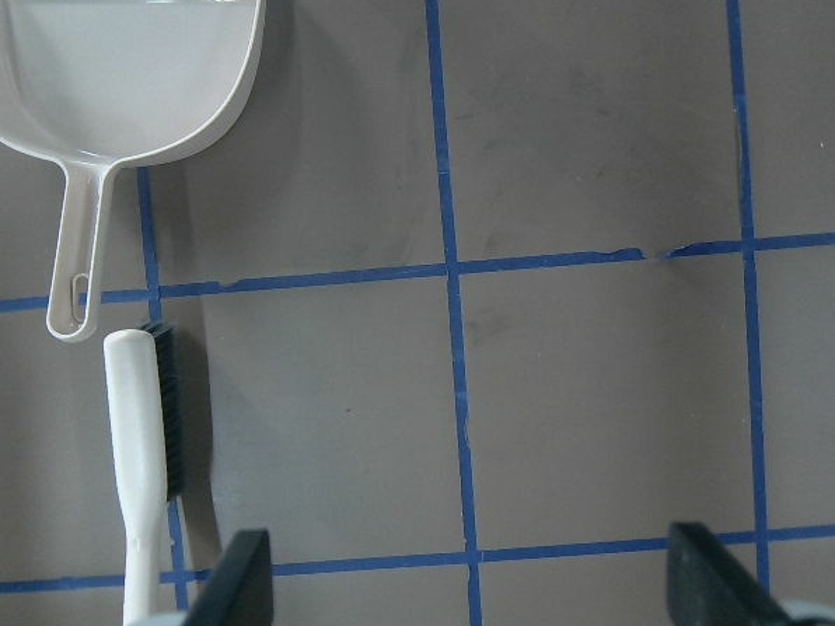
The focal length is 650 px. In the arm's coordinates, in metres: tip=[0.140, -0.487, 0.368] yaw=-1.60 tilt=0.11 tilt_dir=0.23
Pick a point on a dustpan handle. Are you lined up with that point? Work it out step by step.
Dustpan handle: at (73, 305)
Spot straight below the gripper: (447, 381)
Gap right in the image ≈ -0.266 m
Gap up in the image ≈ 0.064 m
Image right, in the arm's axes = (cos(yaw), sin(yaw)) = (cos(-1.60), sin(-1.60)) = (-0.029, -1.000)
Image up, in the arm's axes = (-sin(yaw), cos(yaw)) = (1.000, -0.029)
Move = gap right × image right + gap up × image up = -0.266 × (-0.029, -1.000) + 0.064 × (1.000, -0.029) = (0.072, 0.264) m
New position = tip + move = (0.140, -0.487) + (0.072, 0.264) = (0.212, -0.223) m
Length of the move = √(0.072² + 0.264²) = 0.274 m
Lined up (within 0.02 m)? 0.274 ≥ 0.02, so no
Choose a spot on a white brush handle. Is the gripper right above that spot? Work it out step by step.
White brush handle: at (129, 350)
Spot straight below the gripper: (447, 381)
Gap right in the image ≈ -0.234 m
Gap up in the image ≈ 0.031 m
Image right, in the arm's axes = (cos(yaw), sin(yaw)) = (cos(-1.60), sin(-1.60)) = (-0.029, -1.000)
Image up, in the arm's axes = (-sin(yaw), cos(yaw)) = (1.000, -0.029)
Move = gap right × image right + gap up × image up = -0.234 × (-0.029, -1.000) + 0.031 × (1.000, -0.029) = (0.038, 0.233) m
New position = tip + move = (0.140, -0.487) + (0.038, 0.233) = (0.178, -0.254) m
Length of the move = √(0.038² + 0.233²) = 0.236 m
Lined up (within 0.02 m)? 0.236 ≥ 0.02, so no
